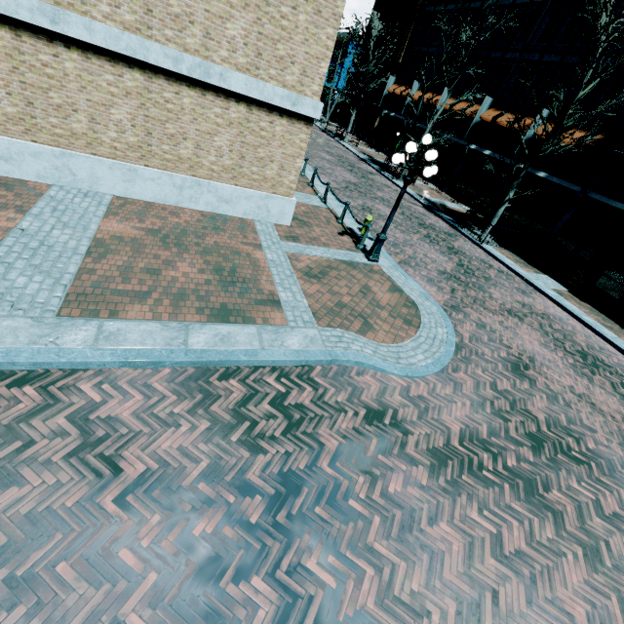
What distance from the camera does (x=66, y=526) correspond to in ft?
9.93

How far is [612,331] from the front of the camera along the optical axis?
11734 millimetres

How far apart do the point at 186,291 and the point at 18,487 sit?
147 inches

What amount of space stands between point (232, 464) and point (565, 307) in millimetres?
13903

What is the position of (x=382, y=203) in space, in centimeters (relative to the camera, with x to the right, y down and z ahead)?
(387, -595, 1706)

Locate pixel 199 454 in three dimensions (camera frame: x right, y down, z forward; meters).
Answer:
(-1.41, 1.79, 3.92)

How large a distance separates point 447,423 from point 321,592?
11.4ft

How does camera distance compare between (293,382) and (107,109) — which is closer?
(293,382)

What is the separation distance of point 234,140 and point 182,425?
7418 millimetres

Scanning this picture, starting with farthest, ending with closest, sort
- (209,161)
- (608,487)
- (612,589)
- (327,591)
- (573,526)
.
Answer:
(209,161) → (608,487) → (573,526) → (612,589) → (327,591)

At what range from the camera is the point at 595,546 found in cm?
460

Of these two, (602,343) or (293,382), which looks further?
(602,343)

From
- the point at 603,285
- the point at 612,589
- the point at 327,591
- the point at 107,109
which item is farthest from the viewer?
the point at 603,285

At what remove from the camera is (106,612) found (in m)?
2.68

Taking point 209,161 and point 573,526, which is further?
point 209,161

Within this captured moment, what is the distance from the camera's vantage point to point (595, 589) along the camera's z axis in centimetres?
411

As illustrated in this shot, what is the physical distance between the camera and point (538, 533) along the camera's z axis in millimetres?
4480

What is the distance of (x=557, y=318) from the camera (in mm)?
11430

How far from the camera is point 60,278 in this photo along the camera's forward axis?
5.35 meters

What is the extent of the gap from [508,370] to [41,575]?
877 cm

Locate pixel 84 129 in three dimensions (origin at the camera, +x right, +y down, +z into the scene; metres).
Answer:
(-5.36, -4.30, 7.34)

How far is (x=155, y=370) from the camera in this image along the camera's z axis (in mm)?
4680

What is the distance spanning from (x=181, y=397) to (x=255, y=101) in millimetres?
7437
